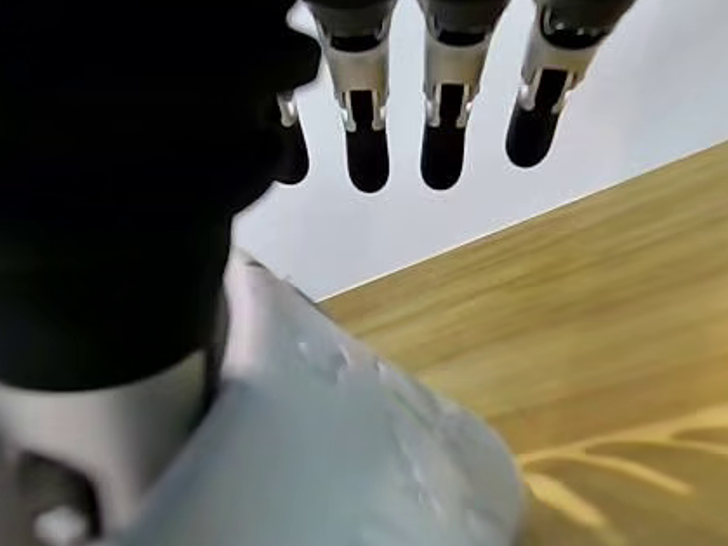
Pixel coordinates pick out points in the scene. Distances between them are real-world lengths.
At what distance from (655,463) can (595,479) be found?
0.89 inches

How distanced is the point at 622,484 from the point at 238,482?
10.2 centimetres

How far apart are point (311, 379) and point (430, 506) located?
3.1cm

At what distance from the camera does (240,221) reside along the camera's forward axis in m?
0.309

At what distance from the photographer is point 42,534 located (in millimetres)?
63

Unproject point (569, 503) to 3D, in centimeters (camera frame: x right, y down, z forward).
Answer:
(4.8, 5.4, 12.9)

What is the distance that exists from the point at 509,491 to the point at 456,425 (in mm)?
18

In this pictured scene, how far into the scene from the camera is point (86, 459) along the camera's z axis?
0.063 metres

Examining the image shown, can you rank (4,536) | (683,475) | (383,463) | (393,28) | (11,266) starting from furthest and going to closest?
(393,28) → (683,475) → (383,463) → (4,536) → (11,266)

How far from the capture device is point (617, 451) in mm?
143

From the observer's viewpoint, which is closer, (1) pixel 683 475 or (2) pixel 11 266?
(2) pixel 11 266

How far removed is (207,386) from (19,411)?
21 mm

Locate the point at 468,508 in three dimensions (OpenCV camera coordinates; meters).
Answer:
(0.020, 0.046, 0.107)

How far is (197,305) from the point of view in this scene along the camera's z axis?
6.4cm

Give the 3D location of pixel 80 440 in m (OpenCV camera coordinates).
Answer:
(-0.033, 0.020, 0.062)

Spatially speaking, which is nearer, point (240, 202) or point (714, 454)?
point (240, 202)

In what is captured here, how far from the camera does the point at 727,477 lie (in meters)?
0.142

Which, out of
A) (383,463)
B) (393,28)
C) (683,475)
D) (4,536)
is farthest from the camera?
(393,28)

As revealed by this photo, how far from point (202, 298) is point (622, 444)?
129mm

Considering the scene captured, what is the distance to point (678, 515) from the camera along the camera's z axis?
14.2 cm

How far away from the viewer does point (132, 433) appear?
2.51 inches

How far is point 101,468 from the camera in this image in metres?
0.063

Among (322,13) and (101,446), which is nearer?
(101,446)
